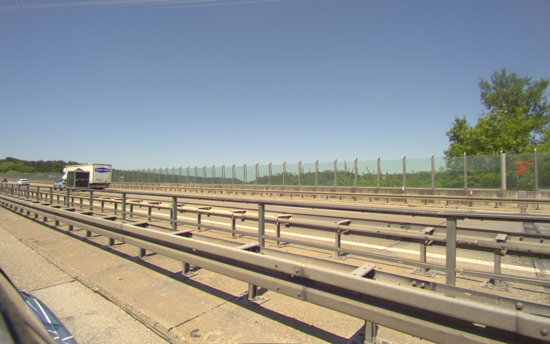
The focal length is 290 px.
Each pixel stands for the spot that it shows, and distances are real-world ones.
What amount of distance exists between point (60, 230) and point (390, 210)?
15524mm

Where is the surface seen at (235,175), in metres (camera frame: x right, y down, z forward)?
(-4.24, 0.51, 34.76)

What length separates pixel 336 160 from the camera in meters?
26.5

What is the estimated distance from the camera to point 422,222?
1090cm

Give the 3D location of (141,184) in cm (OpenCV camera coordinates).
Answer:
(-2290, 233, 5078)

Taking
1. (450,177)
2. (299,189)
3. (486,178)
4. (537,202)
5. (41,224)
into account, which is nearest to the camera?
(41,224)

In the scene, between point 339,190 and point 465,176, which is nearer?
point 465,176

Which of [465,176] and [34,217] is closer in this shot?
[34,217]

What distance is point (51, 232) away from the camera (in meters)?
7.34

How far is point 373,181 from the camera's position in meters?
32.4

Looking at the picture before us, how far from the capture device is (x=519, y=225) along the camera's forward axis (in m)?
10.2

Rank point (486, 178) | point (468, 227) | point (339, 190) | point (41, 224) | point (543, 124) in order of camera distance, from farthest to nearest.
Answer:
point (543, 124) > point (339, 190) > point (486, 178) > point (468, 227) > point (41, 224)

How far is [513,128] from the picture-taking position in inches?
819

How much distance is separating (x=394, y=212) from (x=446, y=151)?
17355mm

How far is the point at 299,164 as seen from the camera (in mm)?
28856

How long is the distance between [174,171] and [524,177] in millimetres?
40878

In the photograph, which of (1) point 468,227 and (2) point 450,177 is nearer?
(1) point 468,227

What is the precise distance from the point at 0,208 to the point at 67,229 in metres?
9.52

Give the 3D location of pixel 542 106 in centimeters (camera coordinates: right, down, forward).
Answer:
(3404, -782, 3577)

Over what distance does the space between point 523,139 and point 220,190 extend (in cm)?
2865

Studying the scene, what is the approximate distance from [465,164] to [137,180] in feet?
164

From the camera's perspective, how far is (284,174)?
98.9ft

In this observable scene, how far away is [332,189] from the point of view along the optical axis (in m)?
26.3
